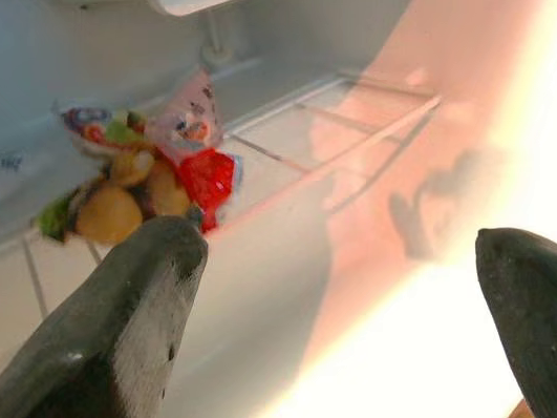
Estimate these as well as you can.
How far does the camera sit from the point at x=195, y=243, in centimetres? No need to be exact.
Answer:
9
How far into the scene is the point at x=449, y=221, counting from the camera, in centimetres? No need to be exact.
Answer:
35
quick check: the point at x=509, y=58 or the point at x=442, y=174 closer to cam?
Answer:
point at x=509, y=58
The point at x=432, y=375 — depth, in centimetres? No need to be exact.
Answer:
32
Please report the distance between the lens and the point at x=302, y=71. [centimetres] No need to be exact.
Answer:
39
